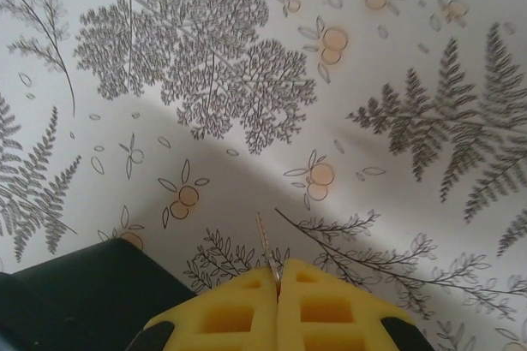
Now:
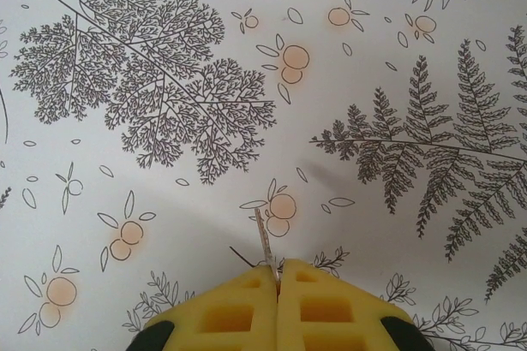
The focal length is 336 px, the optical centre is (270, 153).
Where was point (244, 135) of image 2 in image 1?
[287, 111]
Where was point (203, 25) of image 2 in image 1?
[248, 8]
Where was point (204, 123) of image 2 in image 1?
[251, 100]
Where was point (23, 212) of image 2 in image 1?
[93, 177]
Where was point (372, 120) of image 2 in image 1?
[403, 98]
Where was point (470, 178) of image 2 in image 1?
[490, 151]
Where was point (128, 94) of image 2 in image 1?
[181, 73]
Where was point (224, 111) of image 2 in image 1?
[269, 89]
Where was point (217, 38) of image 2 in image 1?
[261, 21]
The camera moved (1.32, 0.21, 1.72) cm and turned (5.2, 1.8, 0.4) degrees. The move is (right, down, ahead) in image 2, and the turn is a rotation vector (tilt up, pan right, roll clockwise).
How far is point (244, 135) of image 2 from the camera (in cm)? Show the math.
In image 1: (287, 111)
Lens distortion: small
Corrected for the turn = (287, 111) rotated by (-5.2, -1.8, -0.4) degrees = (276, 142)
Parallax in x = 276 − 244 = 32 px
Pixels from centre = 276 − 270 = 6 px
Depth = (focal length × move right − pixels from centre × move ahead) ÷ parallax = (336 × 1.32 − 6 × 1.72) ÷ 32 = (443.52 − 10.32) ÷ 32 = 433.2 ÷ 32 = 13.5 cm
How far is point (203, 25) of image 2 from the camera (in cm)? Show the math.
In image 1: (248, 8)
Lens distortion: small
Corrected for the turn = (248, 8) rotated by (-5.2, -1.8, -0.4) degrees = (237, 43)
Parallax in x = 237 − 203 = 34 px
Pixels from centre = 237 − 270 = -33 px
Depth = (focal length × move right − pixels from centre × move ahead) ÷ parallax = (336 × 1.32 − (-33) × 1.72) ÷ 34 = (443.52 − (-56.76)) ÷ 34 = 500.28 ÷ 34 = 14.7 cm
